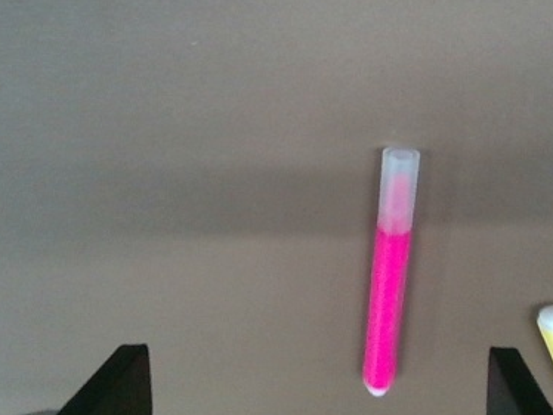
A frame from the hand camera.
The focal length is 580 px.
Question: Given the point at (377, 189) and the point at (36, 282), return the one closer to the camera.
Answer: The point at (377, 189).

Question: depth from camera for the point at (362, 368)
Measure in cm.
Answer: Roughly 30 cm.

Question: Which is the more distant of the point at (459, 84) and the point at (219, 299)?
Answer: The point at (219, 299).

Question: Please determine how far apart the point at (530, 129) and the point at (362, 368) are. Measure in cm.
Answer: Roughly 15 cm.

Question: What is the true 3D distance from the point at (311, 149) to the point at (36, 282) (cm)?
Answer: Roughly 16 cm.

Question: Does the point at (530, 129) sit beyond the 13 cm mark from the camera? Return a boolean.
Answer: True

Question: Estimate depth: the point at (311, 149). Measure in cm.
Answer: Roughly 24 cm.

